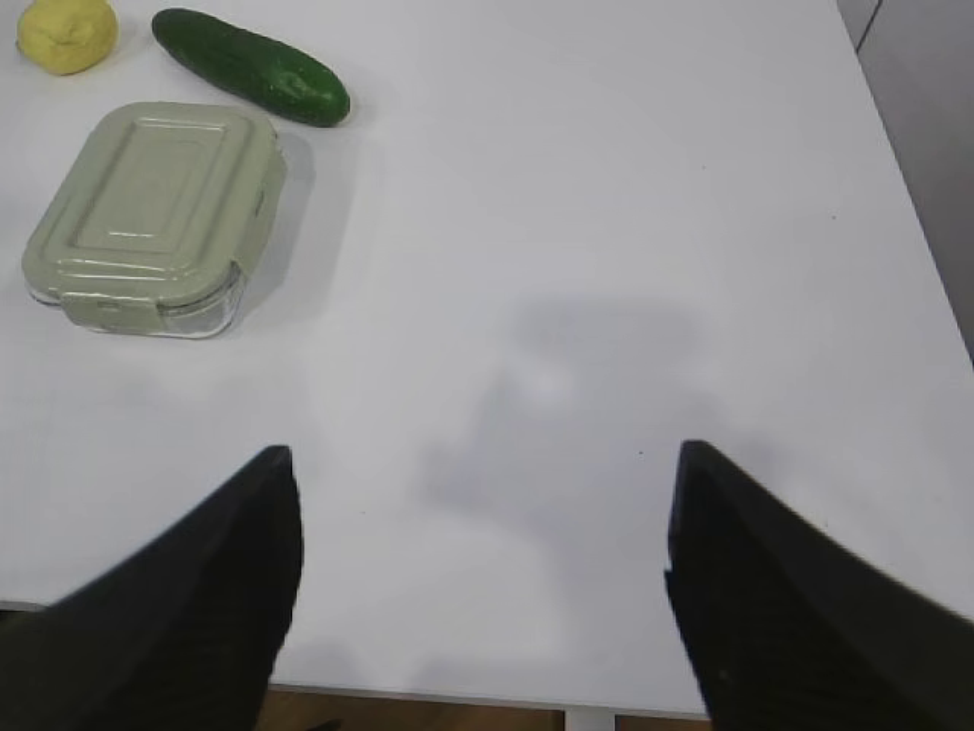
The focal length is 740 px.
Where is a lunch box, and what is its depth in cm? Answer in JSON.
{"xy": [149, 213], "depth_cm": 38.0}
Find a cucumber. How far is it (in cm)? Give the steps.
Location: (251, 64)
Opposite edges: (236, 97), (264, 37)
Size in the image = sqrt((264 - 236)**2 + (97 - 37)**2) = 66 px
True size ~ 4.4 cm
Depth = focal length * true size / size in the image = 740 * 4.4 / 66 = 49.3 cm
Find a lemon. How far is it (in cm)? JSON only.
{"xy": [69, 34], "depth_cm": 51.5}
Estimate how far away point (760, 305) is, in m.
0.434
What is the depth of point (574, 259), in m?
0.449
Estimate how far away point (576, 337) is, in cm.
41.7
